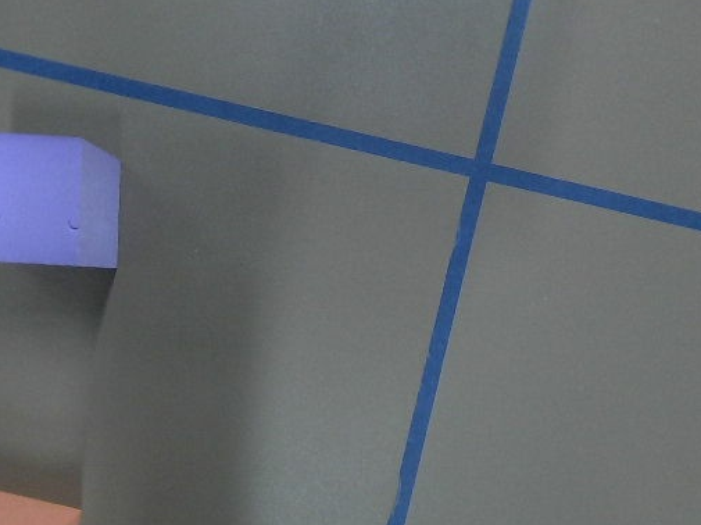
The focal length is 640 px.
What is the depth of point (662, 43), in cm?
36.1
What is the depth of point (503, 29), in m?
0.36
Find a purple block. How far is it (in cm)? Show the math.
Pixel: (34, 197)
Opposite edges: (31, 263), (38, 136)
Apparent span = √((38 - 31)² + (263 - 136)²) = 127 px
Real span ≈ 6.0 cm
Distance from the camera = focal length × real span / apparent span = 640 × 6.0 / 127 = 30.2 cm
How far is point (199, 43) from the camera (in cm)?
35.8
